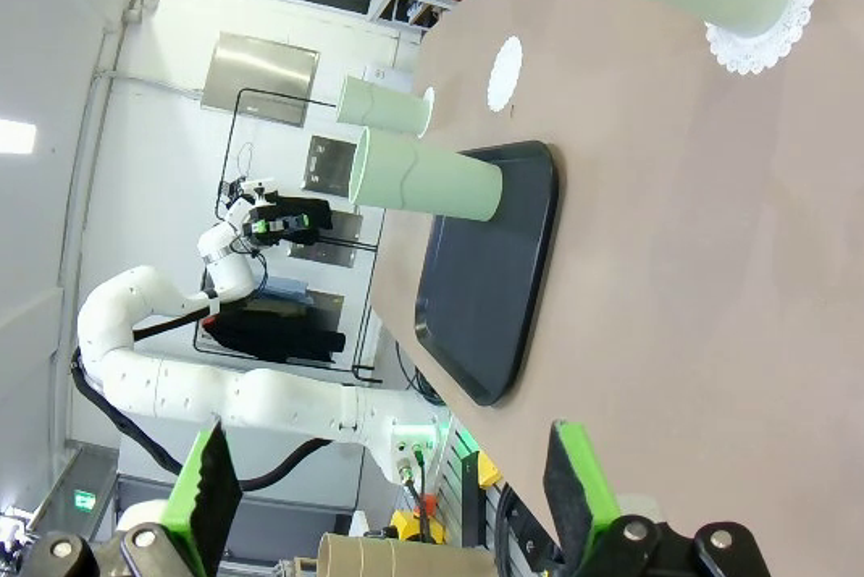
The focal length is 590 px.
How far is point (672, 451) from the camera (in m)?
0.312
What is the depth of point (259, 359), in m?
4.350
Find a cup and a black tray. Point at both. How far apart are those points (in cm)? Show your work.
Cup: at (401, 172), depth ≈ 59.7 cm
Black tray: at (483, 272), depth ≈ 64.0 cm
Offset across the image ≈ 13.8 cm
Depth offset = 64.0 − 59.7 = 4.3 cm
Total distance = √(offset across the image² + depth offset²) = √(13.8² + 4.3²) = 14.5 cm
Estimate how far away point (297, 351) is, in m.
4.284
